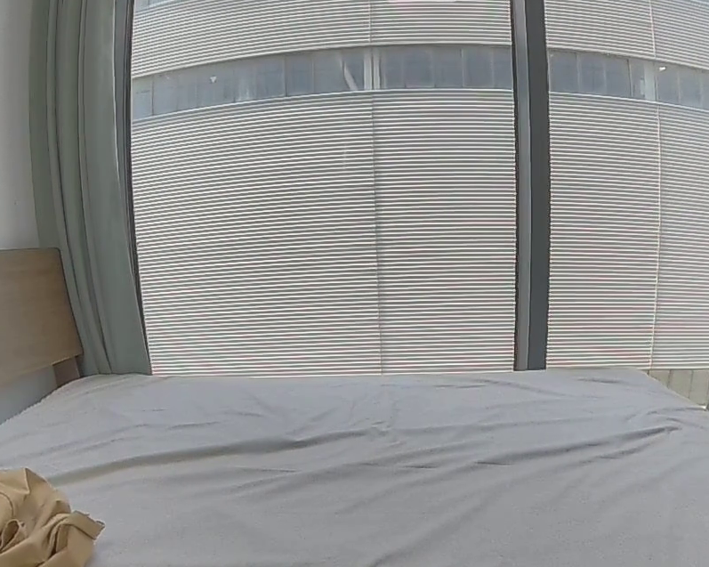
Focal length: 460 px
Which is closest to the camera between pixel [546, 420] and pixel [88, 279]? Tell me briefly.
Pixel [546, 420] is closer.
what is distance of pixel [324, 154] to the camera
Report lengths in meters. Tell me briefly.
The depth is 1.61 m.
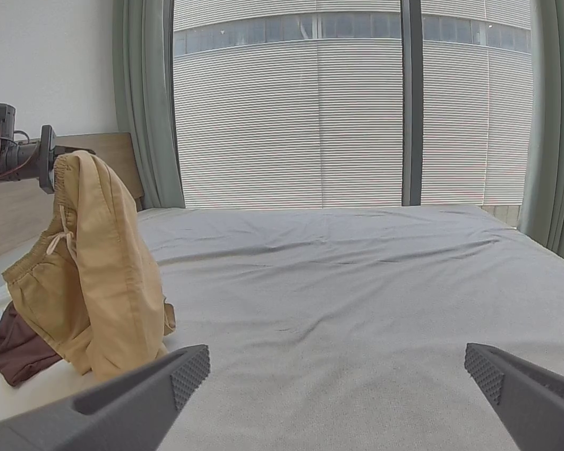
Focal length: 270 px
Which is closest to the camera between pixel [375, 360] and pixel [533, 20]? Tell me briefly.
Pixel [375, 360] is closer.
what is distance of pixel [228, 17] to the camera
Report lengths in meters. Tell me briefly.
The depth is 1.40 m.
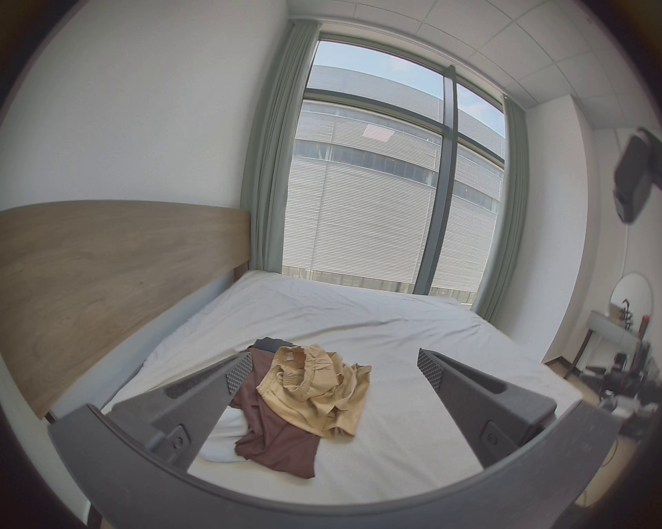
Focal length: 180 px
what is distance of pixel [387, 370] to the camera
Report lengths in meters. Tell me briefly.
The depth is 0.60 m.
